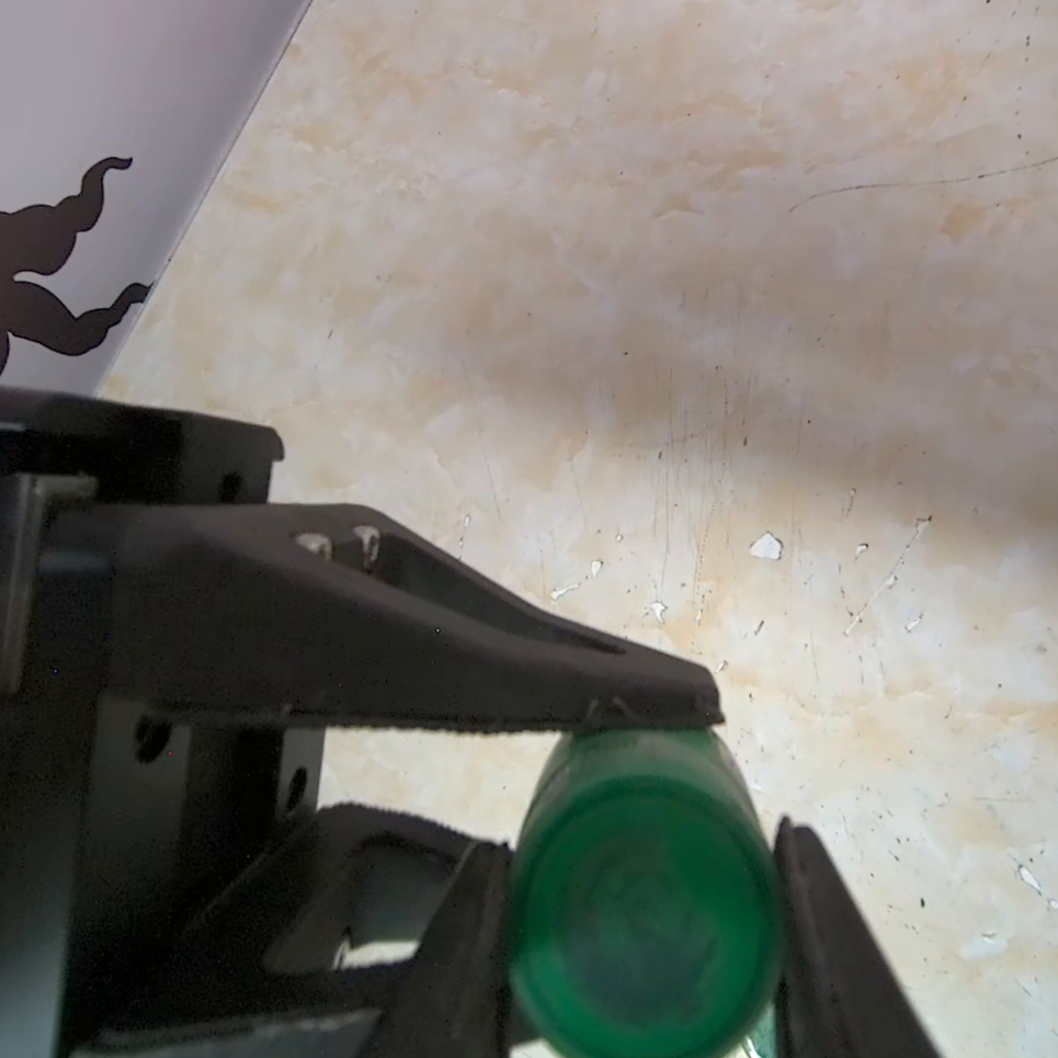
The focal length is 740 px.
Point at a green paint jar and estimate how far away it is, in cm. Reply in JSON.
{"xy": [645, 885], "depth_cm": 8.3}
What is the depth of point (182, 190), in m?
0.56
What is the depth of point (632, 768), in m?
0.09
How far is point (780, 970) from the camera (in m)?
0.08
